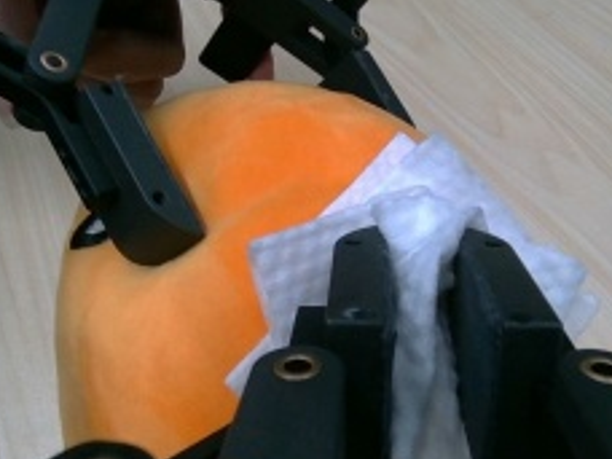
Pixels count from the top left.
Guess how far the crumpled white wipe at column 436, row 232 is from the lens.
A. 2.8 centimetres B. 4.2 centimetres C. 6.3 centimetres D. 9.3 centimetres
D
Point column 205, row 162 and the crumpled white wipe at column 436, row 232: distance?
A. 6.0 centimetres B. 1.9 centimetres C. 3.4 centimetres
A
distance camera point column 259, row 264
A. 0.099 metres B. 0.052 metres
A
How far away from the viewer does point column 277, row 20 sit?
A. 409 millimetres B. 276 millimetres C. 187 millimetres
C
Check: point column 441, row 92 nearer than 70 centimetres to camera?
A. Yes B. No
A
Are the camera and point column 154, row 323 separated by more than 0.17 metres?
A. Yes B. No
B
